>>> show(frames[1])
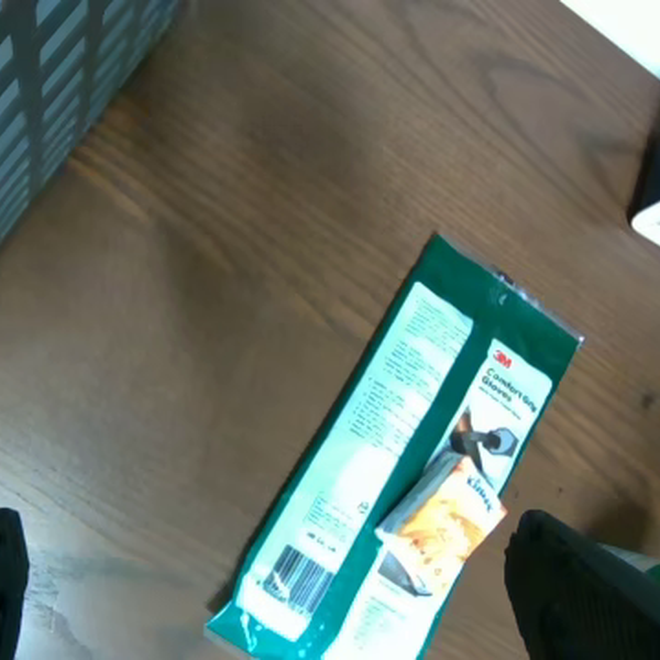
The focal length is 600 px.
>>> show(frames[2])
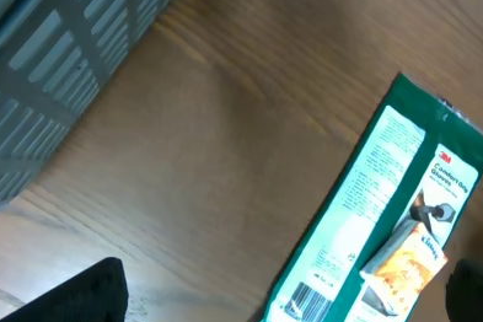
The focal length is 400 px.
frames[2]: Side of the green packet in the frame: right.
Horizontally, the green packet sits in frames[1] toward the right.
